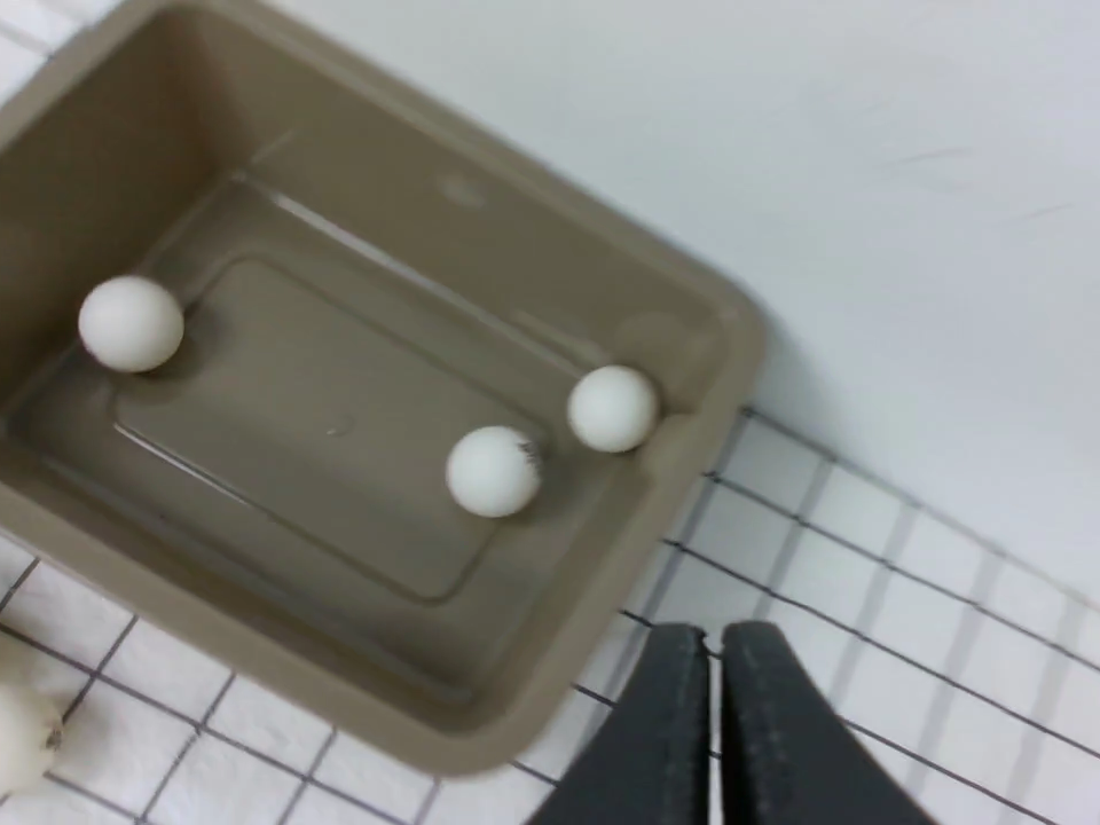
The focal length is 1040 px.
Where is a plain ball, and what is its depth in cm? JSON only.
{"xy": [128, 307], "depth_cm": 42.4}
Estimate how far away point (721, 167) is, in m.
0.386
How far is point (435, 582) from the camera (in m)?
0.450
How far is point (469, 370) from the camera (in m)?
0.487
